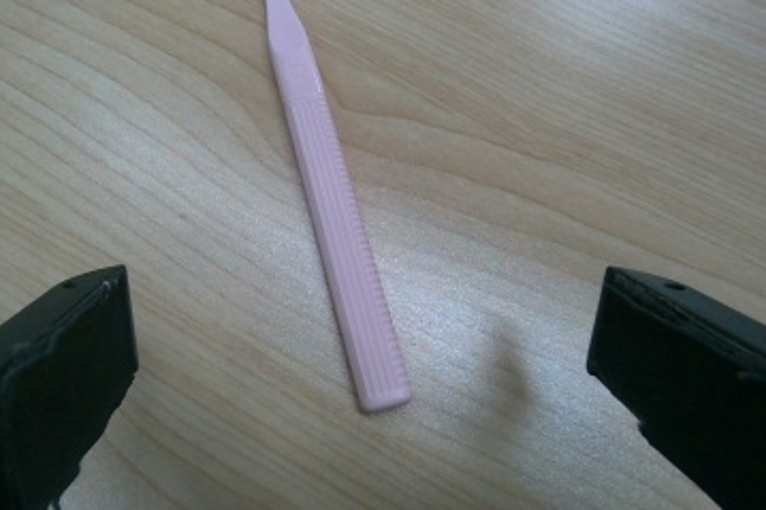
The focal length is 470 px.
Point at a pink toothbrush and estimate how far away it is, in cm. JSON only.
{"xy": [361, 312], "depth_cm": 11.5}
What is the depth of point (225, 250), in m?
0.13
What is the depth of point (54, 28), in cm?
15.2
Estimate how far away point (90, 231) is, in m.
0.13
